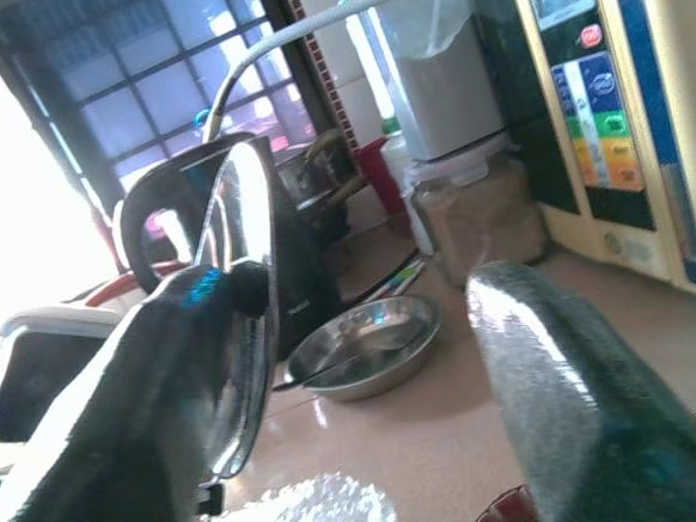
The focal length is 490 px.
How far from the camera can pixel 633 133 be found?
0.323 meters

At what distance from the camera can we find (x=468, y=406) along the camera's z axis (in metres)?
0.365

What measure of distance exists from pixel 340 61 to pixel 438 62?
1.383 ft

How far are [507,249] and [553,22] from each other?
231 millimetres

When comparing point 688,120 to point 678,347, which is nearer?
point 688,120

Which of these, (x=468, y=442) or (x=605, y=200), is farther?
(x=605, y=200)

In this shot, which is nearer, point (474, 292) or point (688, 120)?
point (474, 292)

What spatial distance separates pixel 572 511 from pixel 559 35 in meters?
0.372

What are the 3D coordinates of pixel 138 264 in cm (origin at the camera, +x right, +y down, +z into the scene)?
(-24.0, 0.4, 53.0)

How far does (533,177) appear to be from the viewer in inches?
19.39

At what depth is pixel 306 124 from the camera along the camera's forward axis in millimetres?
1006

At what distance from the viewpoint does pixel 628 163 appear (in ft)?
1.107

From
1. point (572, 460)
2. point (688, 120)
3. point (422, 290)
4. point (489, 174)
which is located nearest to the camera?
point (572, 460)

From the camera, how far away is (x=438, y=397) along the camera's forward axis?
391mm

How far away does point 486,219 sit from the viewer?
1.650ft

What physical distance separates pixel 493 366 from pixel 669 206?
1.001ft

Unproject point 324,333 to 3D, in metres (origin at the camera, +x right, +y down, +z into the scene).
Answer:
(-0.027, 0.082, 0.536)

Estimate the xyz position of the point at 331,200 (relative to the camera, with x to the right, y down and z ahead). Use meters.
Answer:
(-0.026, -0.092, 0.705)

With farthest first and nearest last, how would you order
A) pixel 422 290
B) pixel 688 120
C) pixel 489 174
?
1. pixel 422 290
2. pixel 489 174
3. pixel 688 120

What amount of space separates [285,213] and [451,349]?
25.0 cm

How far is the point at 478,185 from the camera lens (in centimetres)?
49.3

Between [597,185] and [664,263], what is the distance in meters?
0.078

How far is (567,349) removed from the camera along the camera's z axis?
66 millimetres
